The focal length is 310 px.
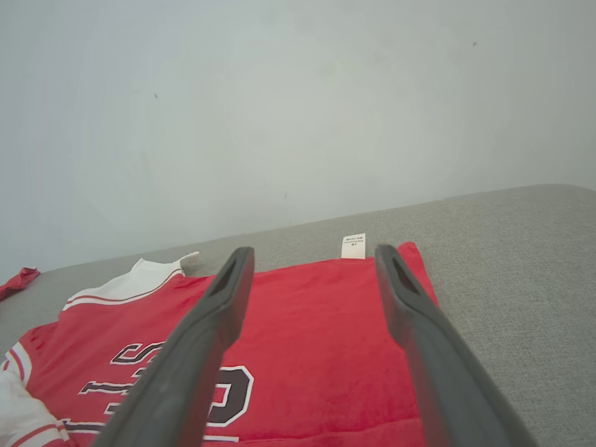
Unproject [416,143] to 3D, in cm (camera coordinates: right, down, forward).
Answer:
(22.1, -14.9, 55.8)

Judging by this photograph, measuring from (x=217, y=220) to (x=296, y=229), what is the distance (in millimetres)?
284

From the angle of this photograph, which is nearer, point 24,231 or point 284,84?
point 284,84

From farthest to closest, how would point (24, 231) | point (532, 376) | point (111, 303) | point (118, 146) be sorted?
1. point (24, 231)
2. point (118, 146)
3. point (111, 303)
4. point (532, 376)

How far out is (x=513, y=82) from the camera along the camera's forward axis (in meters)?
0.493

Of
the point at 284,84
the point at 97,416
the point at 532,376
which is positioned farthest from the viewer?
the point at 284,84

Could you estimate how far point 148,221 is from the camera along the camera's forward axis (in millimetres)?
721

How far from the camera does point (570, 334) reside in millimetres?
186

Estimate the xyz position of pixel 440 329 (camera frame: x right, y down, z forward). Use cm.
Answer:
(3.5, 2.6, 7.0)

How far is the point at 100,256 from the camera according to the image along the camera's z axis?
2.564 ft

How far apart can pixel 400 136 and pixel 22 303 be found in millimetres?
677

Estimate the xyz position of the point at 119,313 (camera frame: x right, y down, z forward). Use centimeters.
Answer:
(-19.8, 10.0, 34.7)

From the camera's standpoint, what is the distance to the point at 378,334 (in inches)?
9.01

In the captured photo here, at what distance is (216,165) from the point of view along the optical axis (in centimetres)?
64.1

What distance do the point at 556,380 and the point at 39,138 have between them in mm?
920

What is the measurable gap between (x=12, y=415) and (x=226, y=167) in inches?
19.33

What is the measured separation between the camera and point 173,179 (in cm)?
66.9

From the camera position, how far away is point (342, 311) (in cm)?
26.2

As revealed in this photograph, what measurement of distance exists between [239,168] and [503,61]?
50.6 centimetres

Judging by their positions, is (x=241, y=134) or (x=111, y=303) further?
(x=241, y=134)

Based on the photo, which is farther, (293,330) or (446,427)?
(293,330)

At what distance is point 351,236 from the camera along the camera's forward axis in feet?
1.224

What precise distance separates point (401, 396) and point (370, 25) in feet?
1.785
